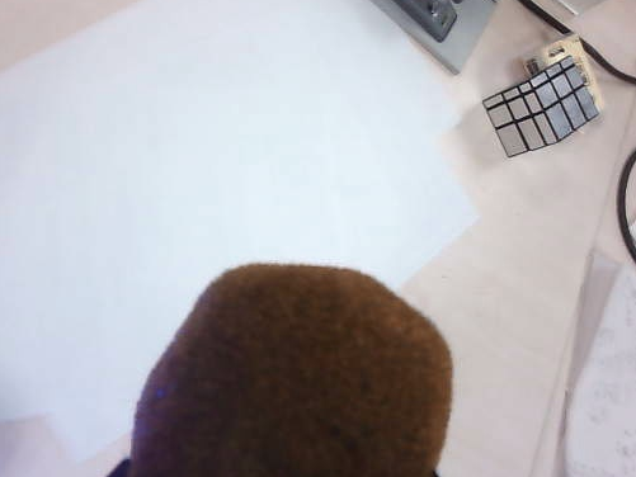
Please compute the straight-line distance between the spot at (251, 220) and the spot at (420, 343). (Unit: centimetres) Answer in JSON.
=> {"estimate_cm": 33.6}
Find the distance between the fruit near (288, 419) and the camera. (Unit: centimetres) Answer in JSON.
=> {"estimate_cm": 8.4}
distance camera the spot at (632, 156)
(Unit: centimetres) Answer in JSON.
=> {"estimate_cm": 59.0}
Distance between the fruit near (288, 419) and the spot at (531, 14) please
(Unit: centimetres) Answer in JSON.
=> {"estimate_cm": 56.7}
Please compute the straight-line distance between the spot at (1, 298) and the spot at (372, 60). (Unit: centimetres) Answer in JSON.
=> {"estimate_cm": 32.4}
